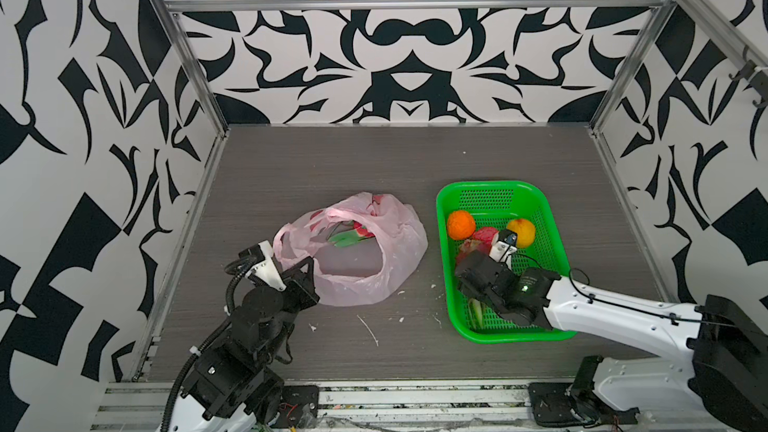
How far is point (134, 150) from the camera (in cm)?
87.9
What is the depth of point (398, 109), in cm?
124.7
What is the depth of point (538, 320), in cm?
59.3
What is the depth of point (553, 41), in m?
1.07
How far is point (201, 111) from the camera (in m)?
1.20
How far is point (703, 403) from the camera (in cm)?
45.8
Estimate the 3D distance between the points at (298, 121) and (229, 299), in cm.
80.3
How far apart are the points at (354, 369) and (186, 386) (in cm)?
34.7
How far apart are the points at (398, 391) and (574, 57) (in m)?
0.95
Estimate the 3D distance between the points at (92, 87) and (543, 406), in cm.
104.8
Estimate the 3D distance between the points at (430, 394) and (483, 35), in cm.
86.0
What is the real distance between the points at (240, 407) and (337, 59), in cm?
84.3
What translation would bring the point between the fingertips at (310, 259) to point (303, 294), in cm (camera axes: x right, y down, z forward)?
0.9, 3.5, -10.1
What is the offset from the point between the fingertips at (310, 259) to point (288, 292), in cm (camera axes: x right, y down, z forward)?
-1.5, 3.2, -10.4
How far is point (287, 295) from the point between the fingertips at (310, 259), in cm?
11.5
